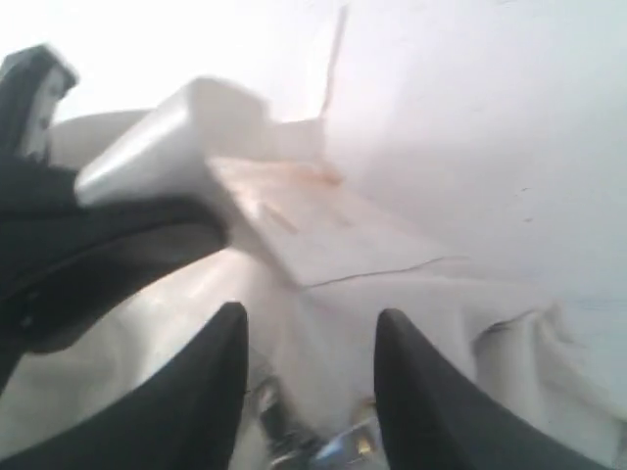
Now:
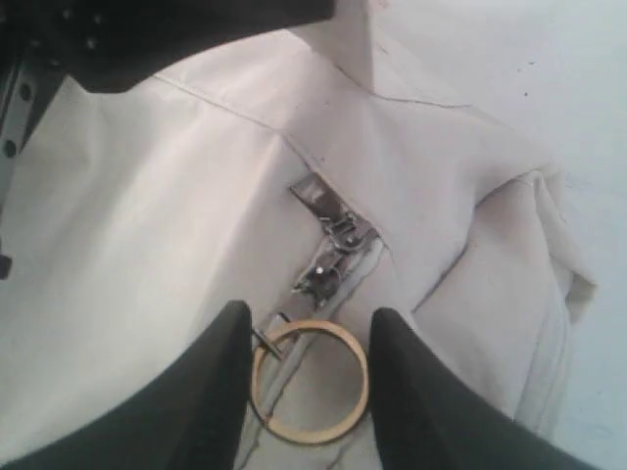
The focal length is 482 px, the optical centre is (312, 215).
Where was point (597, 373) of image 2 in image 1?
out of view
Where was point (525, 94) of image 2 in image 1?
[532, 220]
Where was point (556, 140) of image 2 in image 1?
[577, 262]
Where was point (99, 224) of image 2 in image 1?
hidden
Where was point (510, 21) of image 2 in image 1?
[498, 155]
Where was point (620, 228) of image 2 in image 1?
out of view
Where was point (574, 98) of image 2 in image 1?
[582, 216]
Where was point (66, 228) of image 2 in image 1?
hidden
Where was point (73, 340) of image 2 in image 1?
out of view
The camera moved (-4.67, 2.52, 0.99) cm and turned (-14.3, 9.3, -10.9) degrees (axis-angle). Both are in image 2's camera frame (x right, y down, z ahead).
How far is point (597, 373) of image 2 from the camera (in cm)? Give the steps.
In image 1: out of view, so can't triangulate
Depth ≈ 29.3 cm
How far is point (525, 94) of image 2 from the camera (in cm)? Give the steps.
In image 1: (532, 220)
Lens distortion: small
Without the rotation = (532, 220) rotated by (14.3, -9.3, 10.9) degrees = (453, 135)
Parallax in x = 453 - 525 = -72 px
Pixels from centre = 453 - 312 = 141 px
Depth = (focal length · move right - pixels from centre · move ahead) / parallax = (482 · (-4.67) - 141 · 0.99) / (-72) = (-2250.94 - 139.59) / (-72) = -2390.53 / (-72) = 33.2 cm
